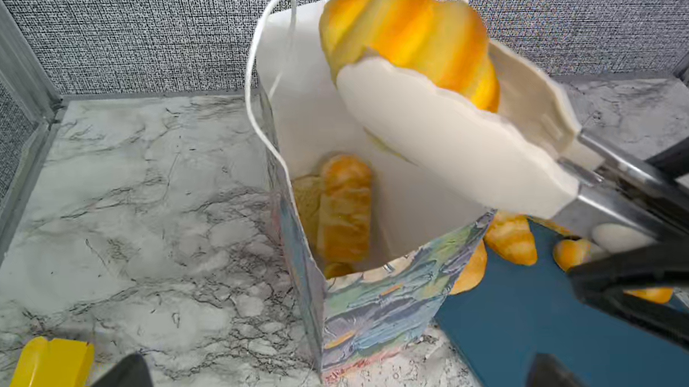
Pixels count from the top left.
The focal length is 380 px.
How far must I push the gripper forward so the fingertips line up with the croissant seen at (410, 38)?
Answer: About 0.089 m along the axis.
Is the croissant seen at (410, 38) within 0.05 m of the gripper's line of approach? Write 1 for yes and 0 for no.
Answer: 0
